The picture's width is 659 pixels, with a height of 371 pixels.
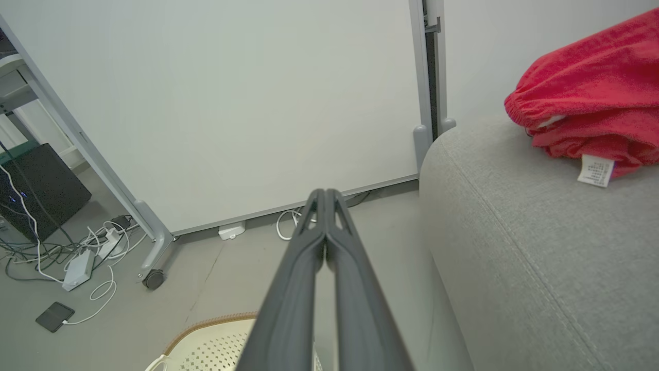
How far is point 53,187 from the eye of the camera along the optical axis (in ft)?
5.264

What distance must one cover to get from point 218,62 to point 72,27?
357 mm

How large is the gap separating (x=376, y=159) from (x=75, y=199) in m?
2.204

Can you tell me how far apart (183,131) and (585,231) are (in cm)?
84.1

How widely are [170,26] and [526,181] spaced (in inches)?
29.96

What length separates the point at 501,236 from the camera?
10.06 inches

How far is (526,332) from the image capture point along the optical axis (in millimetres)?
202

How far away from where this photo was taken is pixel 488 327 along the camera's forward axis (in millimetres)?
257

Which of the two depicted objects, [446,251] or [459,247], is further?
[446,251]

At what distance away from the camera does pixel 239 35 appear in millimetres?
591

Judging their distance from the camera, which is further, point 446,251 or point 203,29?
point 203,29

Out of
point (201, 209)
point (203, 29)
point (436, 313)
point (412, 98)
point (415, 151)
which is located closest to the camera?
point (436, 313)

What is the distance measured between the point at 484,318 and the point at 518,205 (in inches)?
4.97

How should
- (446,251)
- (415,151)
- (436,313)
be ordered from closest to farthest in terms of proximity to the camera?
(446,251) < (436,313) < (415,151)

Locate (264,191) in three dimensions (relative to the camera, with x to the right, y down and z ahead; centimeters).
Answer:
(-20.6, 2.1, 83.7)

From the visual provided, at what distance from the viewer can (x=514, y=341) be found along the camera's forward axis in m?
0.213

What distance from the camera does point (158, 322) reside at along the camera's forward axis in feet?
2.328

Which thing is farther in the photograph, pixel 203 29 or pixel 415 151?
pixel 415 151

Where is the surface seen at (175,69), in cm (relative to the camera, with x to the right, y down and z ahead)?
(-38.4, -29.5, 62.9)

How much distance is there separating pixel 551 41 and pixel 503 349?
734mm

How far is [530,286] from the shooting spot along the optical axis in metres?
0.210

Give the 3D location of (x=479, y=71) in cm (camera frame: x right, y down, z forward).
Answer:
(39.6, -29.2, 63.3)

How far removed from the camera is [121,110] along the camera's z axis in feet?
2.248
